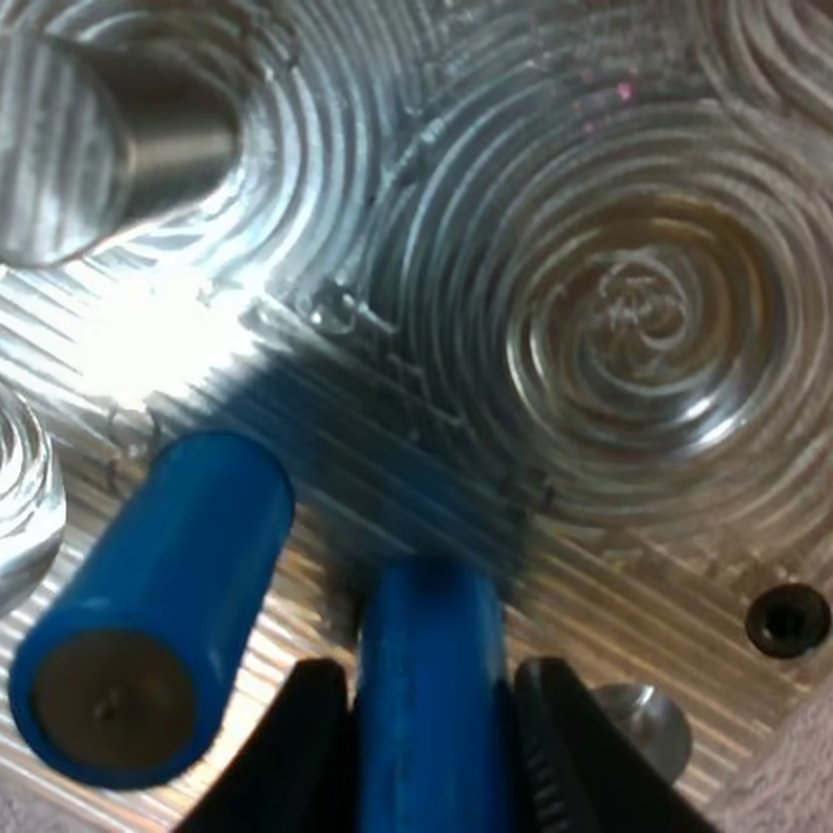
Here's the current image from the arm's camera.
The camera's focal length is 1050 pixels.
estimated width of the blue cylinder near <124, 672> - 17 mm
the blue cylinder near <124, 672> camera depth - 87 mm
